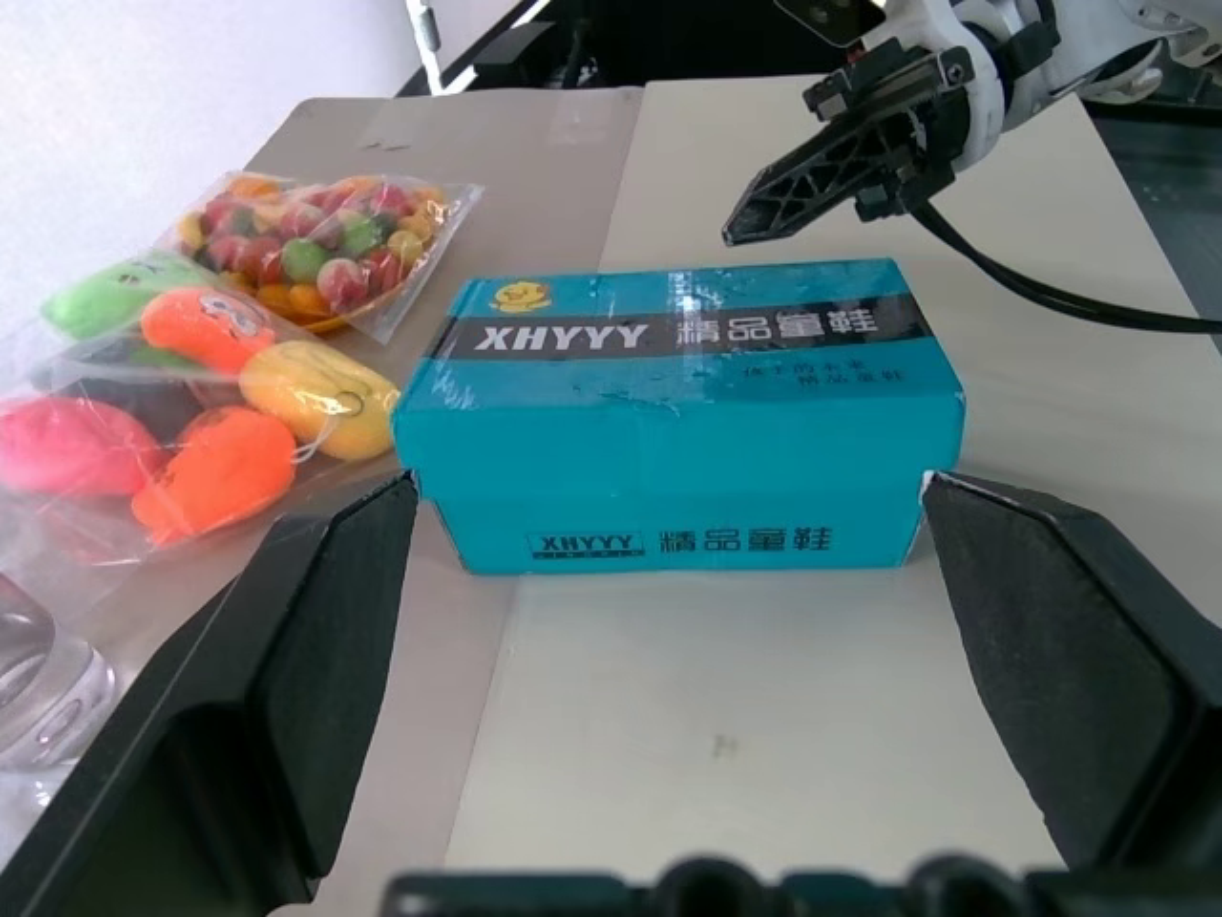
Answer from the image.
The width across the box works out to 5 inches.
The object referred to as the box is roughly 8 inches long.
